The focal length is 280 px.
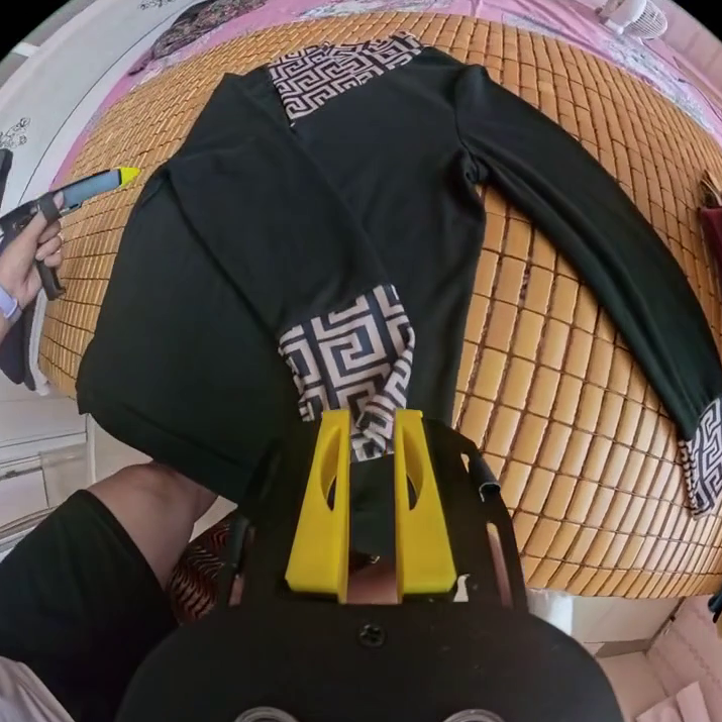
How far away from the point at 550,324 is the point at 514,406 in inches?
2.97

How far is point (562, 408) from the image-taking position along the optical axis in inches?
7.67

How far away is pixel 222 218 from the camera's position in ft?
0.893

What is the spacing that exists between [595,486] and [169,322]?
45.4 cm

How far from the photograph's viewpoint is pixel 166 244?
11.42 inches

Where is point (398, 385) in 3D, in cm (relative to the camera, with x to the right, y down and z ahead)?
(2.7, 1.8, 20.8)

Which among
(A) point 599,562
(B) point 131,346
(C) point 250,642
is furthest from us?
(B) point 131,346

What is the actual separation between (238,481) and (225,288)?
188mm

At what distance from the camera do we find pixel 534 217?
0.208 metres

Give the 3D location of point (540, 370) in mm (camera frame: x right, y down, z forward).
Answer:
(144, 2, 202)

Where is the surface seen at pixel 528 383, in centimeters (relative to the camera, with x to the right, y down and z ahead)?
(13.4, 1.4, 20.3)

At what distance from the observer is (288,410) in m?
0.238

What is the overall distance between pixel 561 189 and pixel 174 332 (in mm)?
408

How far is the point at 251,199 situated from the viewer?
26.7 cm

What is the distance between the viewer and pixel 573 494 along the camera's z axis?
0.184 metres

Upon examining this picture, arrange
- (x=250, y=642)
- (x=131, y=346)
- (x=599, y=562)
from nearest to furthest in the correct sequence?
1. (x=250, y=642)
2. (x=599, y=562)
3. (x=131, y=346)

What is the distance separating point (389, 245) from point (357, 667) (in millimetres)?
252

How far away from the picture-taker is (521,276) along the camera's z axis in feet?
0.695

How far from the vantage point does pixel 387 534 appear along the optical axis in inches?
8.30

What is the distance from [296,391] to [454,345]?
13.5cm

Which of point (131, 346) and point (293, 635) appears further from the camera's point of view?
point (131, 346)
